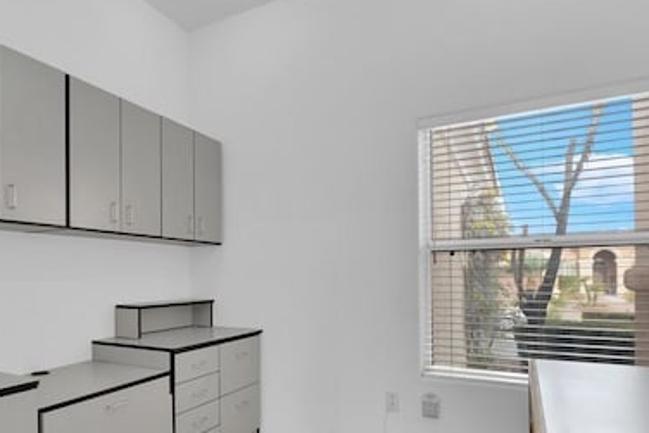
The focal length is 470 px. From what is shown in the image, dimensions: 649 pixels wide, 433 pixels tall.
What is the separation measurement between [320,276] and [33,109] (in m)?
1.92

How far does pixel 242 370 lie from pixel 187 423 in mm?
622

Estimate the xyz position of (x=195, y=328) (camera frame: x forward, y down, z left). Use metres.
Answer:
(3.22, 0.82, 0.94)

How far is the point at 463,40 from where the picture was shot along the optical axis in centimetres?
299

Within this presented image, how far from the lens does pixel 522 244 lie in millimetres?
2736

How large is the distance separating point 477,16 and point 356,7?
0.75 metres

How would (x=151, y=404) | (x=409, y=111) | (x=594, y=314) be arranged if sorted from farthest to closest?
1. (x=409, y=111)
2. (x=594, y=314)
3. (x=151, y=404)

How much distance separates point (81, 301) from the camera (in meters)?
2.54

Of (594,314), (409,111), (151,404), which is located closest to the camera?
(151,404)

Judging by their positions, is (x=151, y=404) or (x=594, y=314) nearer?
(x=151, y=404)

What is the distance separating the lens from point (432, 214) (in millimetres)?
2981

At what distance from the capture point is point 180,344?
2.54 m

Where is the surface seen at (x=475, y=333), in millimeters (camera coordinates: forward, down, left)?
(2796, 695, -851)

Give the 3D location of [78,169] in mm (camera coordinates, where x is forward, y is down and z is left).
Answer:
(2223, -234, 1240)

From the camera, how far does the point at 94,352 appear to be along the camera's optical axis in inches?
101

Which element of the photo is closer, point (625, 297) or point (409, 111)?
point (625, 297)

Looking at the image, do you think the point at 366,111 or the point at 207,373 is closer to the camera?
the point at 207,373

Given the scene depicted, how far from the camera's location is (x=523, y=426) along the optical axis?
261cm

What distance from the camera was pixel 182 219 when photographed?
2.99 metres

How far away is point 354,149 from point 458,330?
4.23 ft

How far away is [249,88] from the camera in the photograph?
11.5ft

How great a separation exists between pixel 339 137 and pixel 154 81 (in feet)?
4.62

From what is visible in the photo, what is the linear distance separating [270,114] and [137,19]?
3.69 ft
